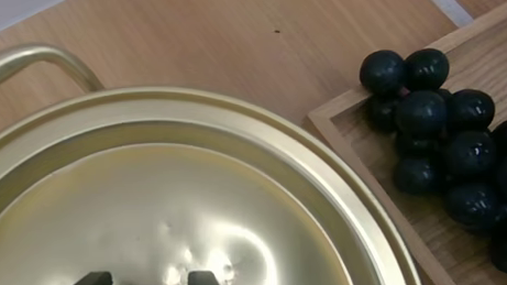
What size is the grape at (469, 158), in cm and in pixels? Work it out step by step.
True size ≈ 2.0 cm
Edge pixels: (466, 131), (472, 178)
Size in the image = sqrt((472 - 466)^2 + (178 - 131)^2) = 47 px
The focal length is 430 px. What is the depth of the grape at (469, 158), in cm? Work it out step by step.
Depth = focal length * true size / size in the image = 430 * 2.0 / 47 = 18.3 cm
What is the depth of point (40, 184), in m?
0.149
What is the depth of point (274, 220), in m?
0.144
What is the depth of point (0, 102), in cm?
23.9
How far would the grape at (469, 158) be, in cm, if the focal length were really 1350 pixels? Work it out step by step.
Depth = focal length * true size / size in the image = 1350 * 2.0 / 47 = 57.4 cm
